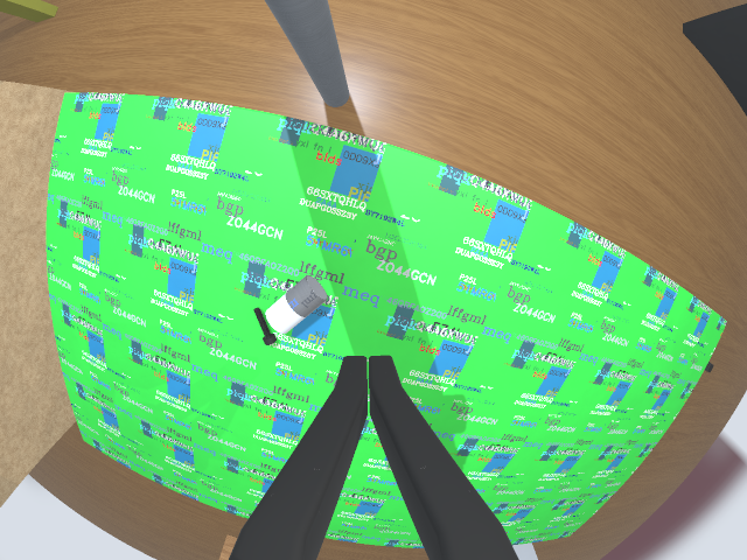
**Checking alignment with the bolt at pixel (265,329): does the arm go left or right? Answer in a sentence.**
To bring the tool in line with the bolt at pixel (265,329), nudge it left.

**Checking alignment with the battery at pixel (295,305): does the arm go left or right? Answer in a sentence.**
To bring the tool in line with the battery at pixel (295,305), nudge it left.

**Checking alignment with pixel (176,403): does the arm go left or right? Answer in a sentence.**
To bring the tool in line with pixel (176,403), nudge it left.

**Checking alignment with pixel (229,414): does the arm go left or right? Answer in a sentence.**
To bring the tool in line with pixel (229,414), nudge it left.

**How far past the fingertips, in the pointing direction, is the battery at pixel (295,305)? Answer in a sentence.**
Depth-wise, along the approach, the battery at pixel (295,305) lies in front of the fingers by 17.7 centimetres.

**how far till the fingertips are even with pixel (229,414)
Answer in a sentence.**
In the pointing direction, the distance still to close between the jaws and pixel (229,414) is 21.3 centimetres.

